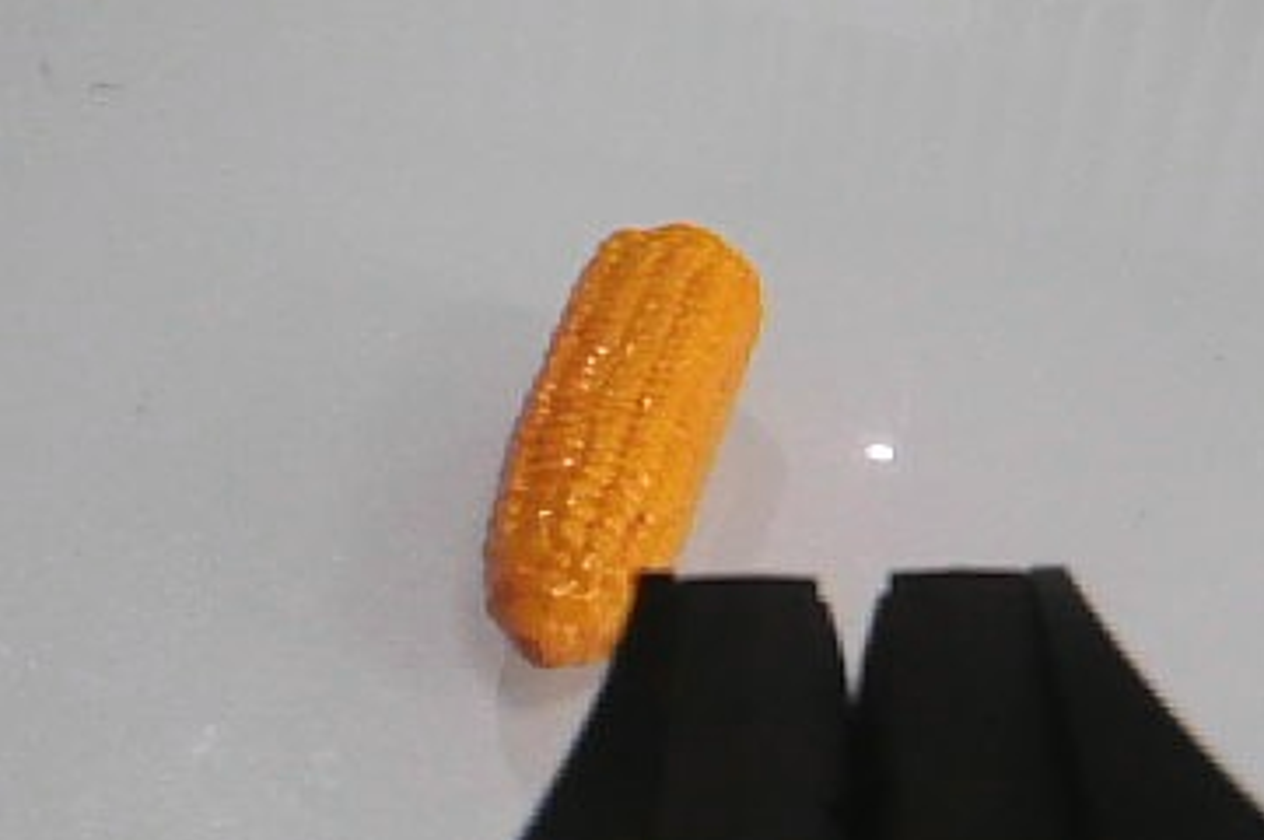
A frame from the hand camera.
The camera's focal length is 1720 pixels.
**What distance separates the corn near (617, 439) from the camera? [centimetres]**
Estimated at 35.7 cm.

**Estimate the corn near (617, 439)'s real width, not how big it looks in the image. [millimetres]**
Somewhere near 42 mm.

